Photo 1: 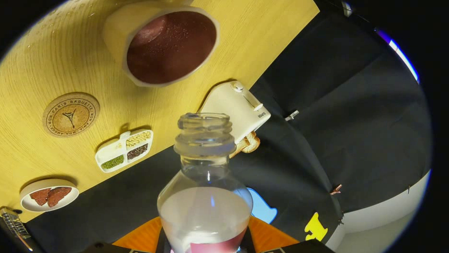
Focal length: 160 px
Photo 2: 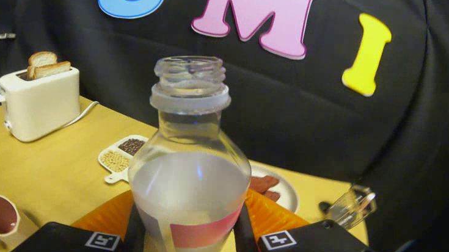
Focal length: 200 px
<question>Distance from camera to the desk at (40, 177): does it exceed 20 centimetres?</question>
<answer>Yes</answer>
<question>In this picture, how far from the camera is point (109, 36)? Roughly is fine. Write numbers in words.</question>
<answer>Fifty-three centimetres</answer>
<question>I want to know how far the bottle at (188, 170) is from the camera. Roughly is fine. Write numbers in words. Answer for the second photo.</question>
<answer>Nine centimetres</answer>
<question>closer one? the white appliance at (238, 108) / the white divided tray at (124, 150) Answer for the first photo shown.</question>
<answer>The white divided tray</answer>
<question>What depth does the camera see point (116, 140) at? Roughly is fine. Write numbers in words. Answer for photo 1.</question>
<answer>Twenty-six centimetres</answer>
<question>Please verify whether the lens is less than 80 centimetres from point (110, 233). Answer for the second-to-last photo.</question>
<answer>Yes</answer>
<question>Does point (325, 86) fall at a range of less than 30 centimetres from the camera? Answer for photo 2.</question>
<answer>No</answer>
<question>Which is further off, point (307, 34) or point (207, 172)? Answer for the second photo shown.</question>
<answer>Point (307, 34)</answer>
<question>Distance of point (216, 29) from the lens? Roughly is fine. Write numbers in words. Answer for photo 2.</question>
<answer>Fifty-one centimetres</answer>
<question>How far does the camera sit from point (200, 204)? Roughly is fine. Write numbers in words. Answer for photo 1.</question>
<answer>Eight centimetres</answer>
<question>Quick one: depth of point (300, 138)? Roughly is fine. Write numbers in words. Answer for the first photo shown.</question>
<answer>One hundred twelve centimetres</answer>
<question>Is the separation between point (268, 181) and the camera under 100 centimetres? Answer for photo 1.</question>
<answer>Yes</answer>
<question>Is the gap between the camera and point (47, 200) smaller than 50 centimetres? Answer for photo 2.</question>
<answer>Yes</answer>
